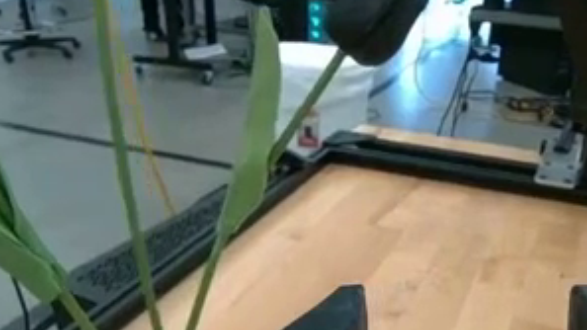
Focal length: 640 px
1. How far does point (222, 303) lie from the point of view of this shot (centimeters)? Roughly is fine.
60 cm from the camera.
2. What is the distance between the camera and point (206, 139) (centimeters)? Roughly is fine.
It's about 378 cm away.
3. camera-to-point (390, 113) minus camera-to-point (396, 139) (centimeters)? Roughly is fine.
Around 272 cm, I think.
4. What depth would a depth sensor at the camera report for point (149, 48) (centimeters)? Roughly is fine.
About 528 cm from the camera.
5. From the viewpoint of this shot, is point (503, 40) under 200 cm away?
yes
